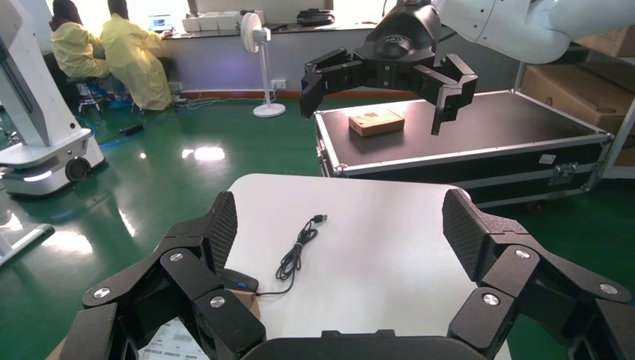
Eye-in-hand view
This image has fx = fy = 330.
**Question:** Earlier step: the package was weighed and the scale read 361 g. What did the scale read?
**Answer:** The scale read 361 g.

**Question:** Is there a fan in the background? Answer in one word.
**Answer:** Yes

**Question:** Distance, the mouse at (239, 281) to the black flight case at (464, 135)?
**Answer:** A string stretched from the mouse at (239, 281) to the black flight case at (464, 135) would measure 4.7 ft.

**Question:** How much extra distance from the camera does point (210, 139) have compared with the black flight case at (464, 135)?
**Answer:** The distance from the camera to point (210, 139) minus the distance to the black flight case at (464, 135) comes out to 4.4 ft.

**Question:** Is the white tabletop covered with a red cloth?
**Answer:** No, it has no red cloth

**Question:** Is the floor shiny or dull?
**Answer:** Shiny, with bright light reflections

